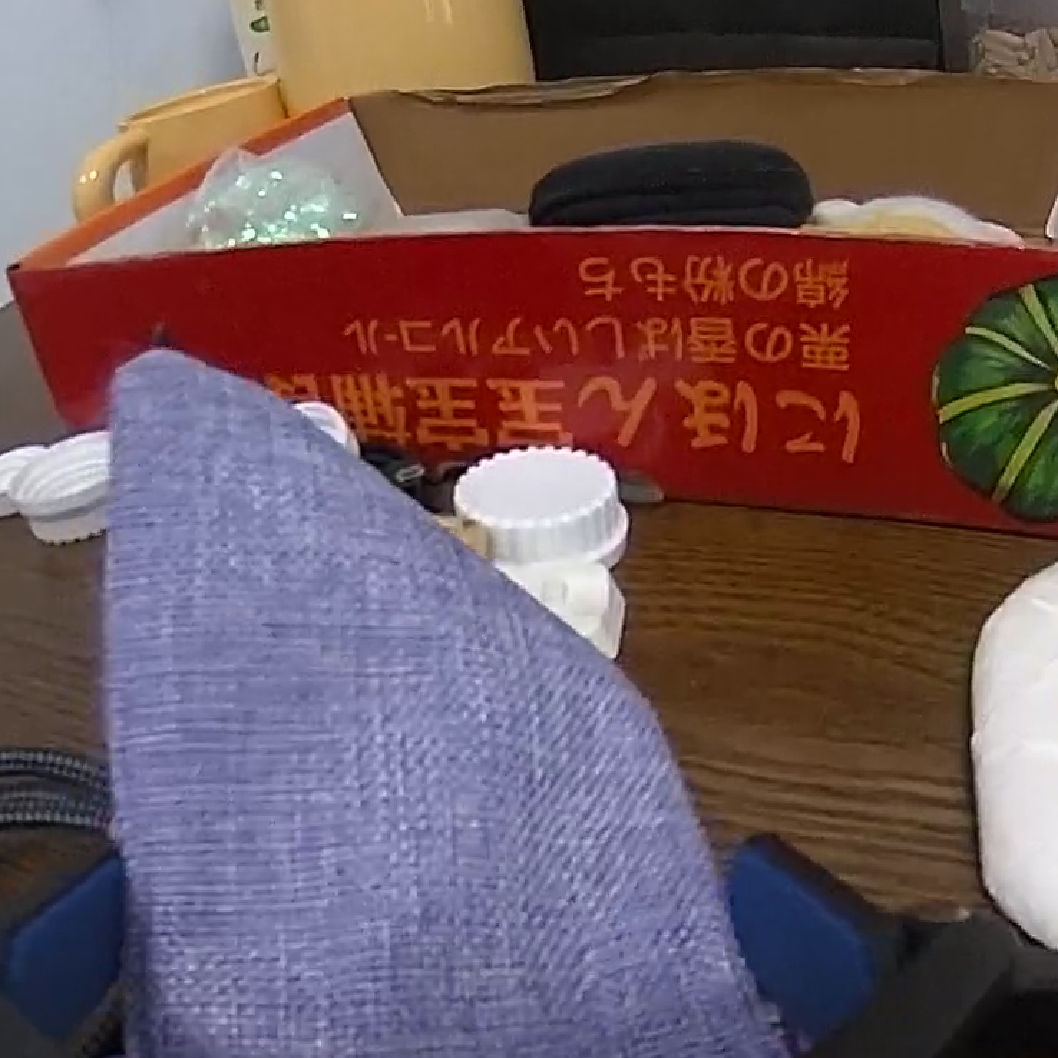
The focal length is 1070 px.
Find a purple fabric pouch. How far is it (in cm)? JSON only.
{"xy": [353, 717], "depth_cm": 12.8}
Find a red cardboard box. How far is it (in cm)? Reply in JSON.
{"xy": [579, 374], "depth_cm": 24.5}
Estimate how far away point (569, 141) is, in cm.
42.9
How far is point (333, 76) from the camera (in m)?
0.510
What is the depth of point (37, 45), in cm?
89.4
